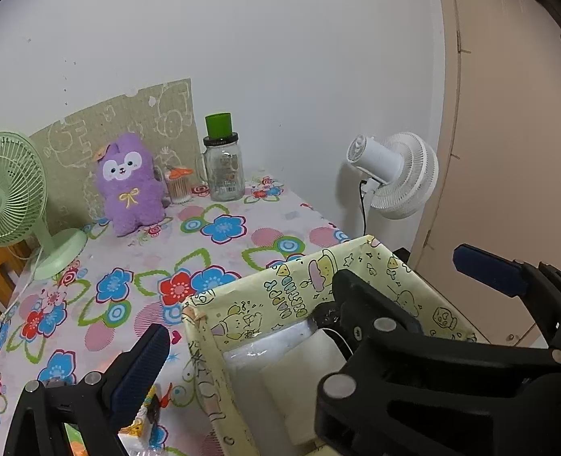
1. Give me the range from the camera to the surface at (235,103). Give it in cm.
57.8 centimeters.
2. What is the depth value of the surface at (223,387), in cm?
Approximately 14.7 centimeters.
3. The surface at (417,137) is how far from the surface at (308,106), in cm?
Around 34.0 centimeters.
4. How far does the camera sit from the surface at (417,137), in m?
That's 0.641 meters.
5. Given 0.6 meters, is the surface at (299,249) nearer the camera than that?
yep
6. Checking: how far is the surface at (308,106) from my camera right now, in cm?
It's roughly 67.0 centimeters from the lens.
